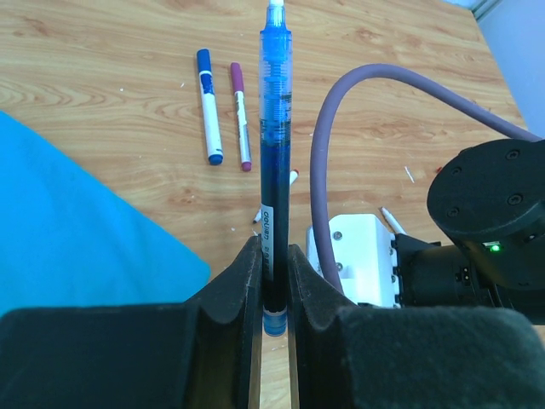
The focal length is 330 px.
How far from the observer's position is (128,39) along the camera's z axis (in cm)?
36.4

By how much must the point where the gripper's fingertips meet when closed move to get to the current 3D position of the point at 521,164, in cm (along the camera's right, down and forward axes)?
(11.4, -3.8, 0.4)

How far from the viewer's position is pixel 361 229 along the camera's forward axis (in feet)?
0.69

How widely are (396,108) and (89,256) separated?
45.8 cm

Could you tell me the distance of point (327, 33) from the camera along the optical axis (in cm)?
51.0

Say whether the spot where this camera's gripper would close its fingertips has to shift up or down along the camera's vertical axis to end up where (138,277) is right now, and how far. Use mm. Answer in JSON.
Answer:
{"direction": "down", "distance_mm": 35}

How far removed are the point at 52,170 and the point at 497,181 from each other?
0.988ft

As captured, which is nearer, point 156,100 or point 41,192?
point 41,192

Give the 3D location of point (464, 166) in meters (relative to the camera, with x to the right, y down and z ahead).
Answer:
(0.099, -0.022, 0.175)

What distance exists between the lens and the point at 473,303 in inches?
8.30

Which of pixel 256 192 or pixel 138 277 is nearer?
pixel 138 277

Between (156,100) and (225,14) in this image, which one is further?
(225,14)

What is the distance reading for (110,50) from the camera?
35.0 cm

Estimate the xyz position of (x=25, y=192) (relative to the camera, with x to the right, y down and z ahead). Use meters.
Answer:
(-0.190, -0.012, 0.247)

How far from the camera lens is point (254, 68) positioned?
1.387 feet

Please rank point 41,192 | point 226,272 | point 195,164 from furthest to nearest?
1. point 195,164
2. point 41,192
3. point 226,272

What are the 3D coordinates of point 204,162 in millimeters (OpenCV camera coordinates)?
(-76, -47, 348)

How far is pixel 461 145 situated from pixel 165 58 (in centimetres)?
47.1

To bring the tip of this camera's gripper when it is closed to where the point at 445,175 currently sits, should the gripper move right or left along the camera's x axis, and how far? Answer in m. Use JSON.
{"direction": "right", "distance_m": 0.093}

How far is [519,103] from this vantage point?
0.72 meters

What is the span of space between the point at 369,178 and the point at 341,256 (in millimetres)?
252

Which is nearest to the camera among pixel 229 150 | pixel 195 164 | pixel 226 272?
pixel 226 272

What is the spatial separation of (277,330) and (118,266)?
0.17 metres

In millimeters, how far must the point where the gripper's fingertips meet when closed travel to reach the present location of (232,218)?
194

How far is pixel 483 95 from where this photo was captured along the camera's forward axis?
63.9cm

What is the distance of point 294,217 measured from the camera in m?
0.37

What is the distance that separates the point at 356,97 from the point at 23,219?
1.381 ft
